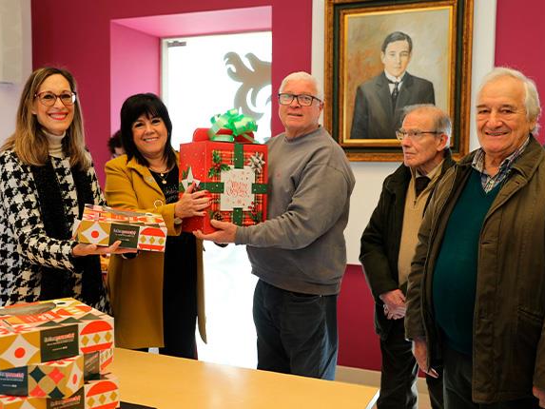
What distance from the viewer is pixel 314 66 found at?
368 cm

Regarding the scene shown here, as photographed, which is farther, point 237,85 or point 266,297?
point 237,85

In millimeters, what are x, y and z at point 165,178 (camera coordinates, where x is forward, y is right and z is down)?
(2332, -435, -107)

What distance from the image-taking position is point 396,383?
100 inches

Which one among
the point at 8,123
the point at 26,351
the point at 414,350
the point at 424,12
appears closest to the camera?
the point at 26,351

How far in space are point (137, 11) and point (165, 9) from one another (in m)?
0.23

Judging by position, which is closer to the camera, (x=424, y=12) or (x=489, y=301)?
(x=489, y=301)

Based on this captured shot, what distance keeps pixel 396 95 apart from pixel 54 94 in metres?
2.13

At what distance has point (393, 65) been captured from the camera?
348 cm

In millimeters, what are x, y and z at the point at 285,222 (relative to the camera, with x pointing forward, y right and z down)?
(2225, 52, 68)

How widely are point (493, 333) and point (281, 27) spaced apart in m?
2.68

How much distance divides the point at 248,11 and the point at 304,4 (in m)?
0.47

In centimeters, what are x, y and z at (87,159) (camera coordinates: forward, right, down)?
(216, -70, -17)

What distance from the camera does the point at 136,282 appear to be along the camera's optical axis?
218cm

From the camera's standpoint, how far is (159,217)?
1.91 meters

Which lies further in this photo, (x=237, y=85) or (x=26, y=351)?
(x=237, y=85)

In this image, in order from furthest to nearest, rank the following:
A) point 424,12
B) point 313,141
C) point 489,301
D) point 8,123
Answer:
1. point 8,123
2. point 424,12
3. point 313,141
4. point 489,301

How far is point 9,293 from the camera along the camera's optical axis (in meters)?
1.97

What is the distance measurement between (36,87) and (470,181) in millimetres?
1534

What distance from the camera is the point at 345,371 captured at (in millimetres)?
3748

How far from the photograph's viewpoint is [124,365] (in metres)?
1.73

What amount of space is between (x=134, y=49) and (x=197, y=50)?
502 millimetres

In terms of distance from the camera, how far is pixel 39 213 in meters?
1.95
